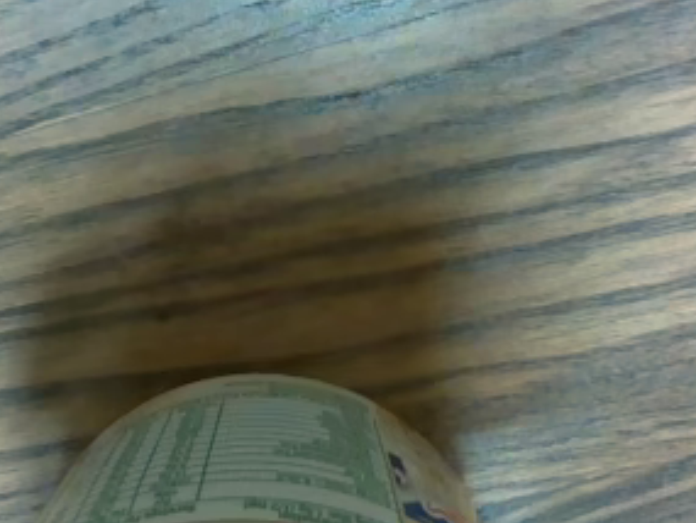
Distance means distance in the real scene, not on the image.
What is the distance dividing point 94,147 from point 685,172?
84 millimetres

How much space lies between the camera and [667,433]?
124 millimetres

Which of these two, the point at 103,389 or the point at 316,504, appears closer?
the point at 316,504

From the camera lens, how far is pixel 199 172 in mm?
113

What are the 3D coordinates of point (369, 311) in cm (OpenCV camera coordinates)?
(0.3, 0.8, 11.8)

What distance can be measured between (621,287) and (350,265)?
4.0 centimetres

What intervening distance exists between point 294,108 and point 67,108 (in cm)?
3.2

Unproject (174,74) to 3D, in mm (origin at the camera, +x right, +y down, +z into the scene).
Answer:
(-24, -26, 111)

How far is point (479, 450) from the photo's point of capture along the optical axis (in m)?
0.122

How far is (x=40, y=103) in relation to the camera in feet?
0.361

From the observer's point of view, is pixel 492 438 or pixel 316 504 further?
pixel 492 438

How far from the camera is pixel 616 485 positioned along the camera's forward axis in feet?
0.408

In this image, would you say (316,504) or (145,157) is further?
(145,157)

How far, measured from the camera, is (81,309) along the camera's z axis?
11.5 cm

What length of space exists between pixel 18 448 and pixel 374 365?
0.057 metres

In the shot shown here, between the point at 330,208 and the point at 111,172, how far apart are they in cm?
3.2

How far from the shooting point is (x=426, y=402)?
12.0 cm

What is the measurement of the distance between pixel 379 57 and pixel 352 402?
0.048 metres

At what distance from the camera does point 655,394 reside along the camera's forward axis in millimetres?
123

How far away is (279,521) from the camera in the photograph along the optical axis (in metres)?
0.071

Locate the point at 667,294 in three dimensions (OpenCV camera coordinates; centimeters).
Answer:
(4.6, 0.5, 12.0)
